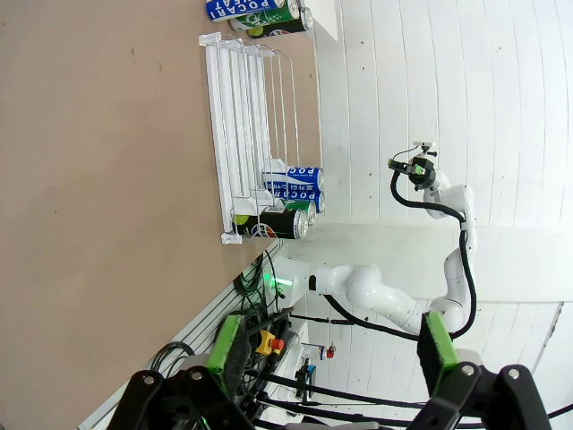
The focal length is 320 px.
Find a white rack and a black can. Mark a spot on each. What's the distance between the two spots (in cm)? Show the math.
White rack: pixel (235, 60), depth ≈ 58.2 cm
Black can: pixel (283, 223), depth ≈ 56.2 cm
Offset in the image plane ≈ 33.2 cm
Depth offset = 58.2 - 56.2 = 2.0 cm
Total distance = √(offset in the image plane² + depth offset²) = √(33.2² + 2.0²) = 33.3 cm
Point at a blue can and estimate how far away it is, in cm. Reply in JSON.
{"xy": [216, 13], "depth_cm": 48.9}
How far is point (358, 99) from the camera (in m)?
1.93
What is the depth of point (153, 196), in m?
0.43
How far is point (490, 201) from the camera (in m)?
1.76
